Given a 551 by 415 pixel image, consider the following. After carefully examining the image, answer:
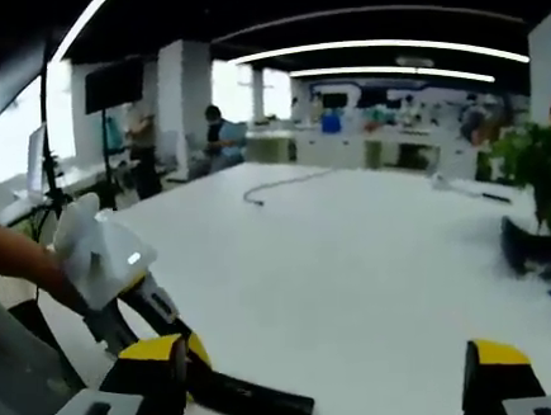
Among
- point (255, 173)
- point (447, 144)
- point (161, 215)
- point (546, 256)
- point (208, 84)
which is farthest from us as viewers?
point (208, 84)

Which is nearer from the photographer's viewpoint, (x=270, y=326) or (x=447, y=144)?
(x=270, y=326)

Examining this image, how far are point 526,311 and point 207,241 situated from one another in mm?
612

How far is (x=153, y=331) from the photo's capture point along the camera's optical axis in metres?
0.316

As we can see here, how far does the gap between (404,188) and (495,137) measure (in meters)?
2.094

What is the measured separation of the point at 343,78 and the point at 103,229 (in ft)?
20.102

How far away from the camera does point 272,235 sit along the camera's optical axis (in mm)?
578

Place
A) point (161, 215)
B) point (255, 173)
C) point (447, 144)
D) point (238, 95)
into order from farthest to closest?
point (238, 95) → point (447, 144) → point (255, 173) → point (161, 215)

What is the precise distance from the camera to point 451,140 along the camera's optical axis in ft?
7.374

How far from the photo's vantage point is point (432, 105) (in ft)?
14.711

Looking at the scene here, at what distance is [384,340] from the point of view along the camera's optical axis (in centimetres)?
27.1

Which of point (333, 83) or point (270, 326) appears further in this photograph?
point (333, 83)

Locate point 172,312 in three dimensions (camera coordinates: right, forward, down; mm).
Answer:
(-107, 243, 104)

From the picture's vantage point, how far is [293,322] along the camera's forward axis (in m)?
0.326

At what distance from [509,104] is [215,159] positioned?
18.407 ft

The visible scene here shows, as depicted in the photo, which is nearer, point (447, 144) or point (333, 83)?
point (447, 144)

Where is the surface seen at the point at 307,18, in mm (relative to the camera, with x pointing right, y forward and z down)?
(371, 3571, -3084)

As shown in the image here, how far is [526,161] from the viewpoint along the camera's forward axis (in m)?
0.339

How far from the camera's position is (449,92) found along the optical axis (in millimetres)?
4254

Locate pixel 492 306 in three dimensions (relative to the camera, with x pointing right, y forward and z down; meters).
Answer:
(0.303, 0.271, 0.145)

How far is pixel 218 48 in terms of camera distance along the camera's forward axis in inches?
179.43

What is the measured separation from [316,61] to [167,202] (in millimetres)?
5684

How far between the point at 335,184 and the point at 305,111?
5.121 meters
